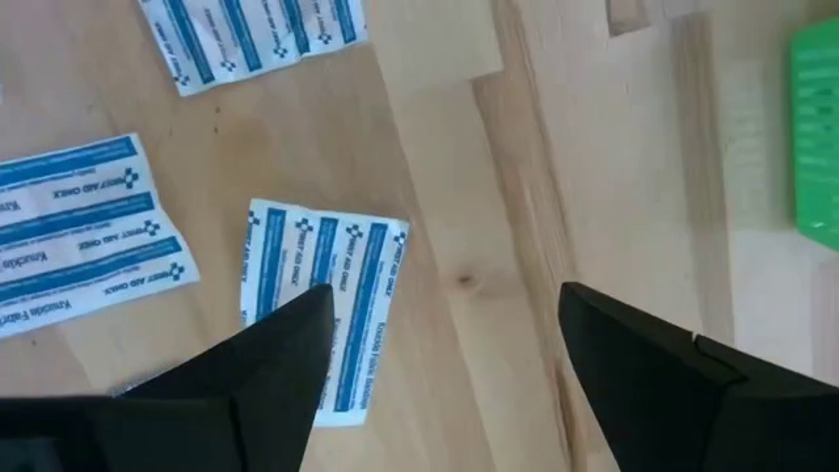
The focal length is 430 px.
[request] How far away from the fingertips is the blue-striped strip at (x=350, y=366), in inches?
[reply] The gap is 3.1 in.
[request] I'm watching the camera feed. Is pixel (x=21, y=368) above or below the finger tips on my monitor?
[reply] In the picture, pixel (x=21, y=368) is below the finger tips.
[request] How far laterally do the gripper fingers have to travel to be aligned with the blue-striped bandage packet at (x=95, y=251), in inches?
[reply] Close to 4.7 in to the left.
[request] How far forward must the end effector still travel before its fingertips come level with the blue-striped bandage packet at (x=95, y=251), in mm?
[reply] The blue-striped bandage packet at (x=95, y=251): 35 mm.
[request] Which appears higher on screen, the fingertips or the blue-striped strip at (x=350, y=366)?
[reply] The fingertips are higher in the image.
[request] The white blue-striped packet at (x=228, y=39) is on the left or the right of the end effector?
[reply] From what I can see, left.
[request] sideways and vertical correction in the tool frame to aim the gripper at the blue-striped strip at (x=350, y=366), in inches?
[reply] The sideways and vertical offset from the gripper's axis to the blue-striped strip at (x=350, y=366) is 1.5 in to the left and 2.1 in down.
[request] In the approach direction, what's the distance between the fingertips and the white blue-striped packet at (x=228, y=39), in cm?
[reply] The white blue-striped packet at (x=228, y=39) is 5.3 cm ahead.
